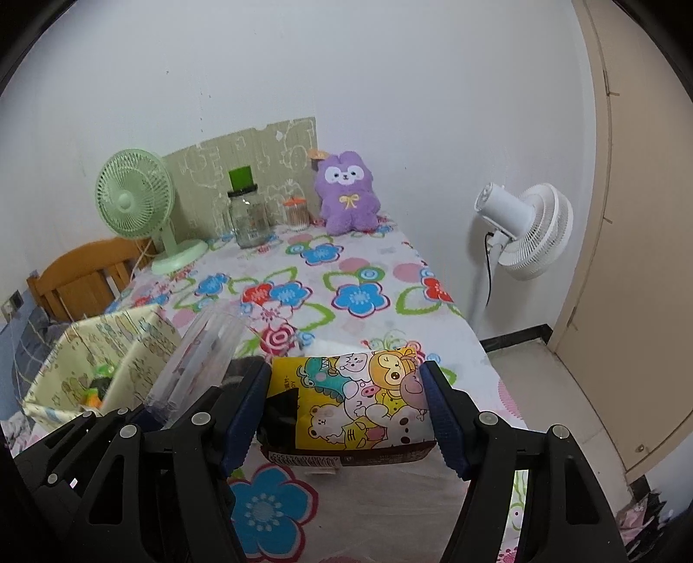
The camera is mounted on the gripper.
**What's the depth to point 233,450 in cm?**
6.8 cm

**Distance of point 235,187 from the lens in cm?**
52.4 cm

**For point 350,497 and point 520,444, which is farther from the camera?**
point 350,497

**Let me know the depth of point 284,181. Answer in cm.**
65.1 cm

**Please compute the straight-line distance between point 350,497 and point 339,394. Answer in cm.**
12.7 cm

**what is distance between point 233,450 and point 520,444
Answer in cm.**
9.1 cm

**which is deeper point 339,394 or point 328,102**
point 328,102

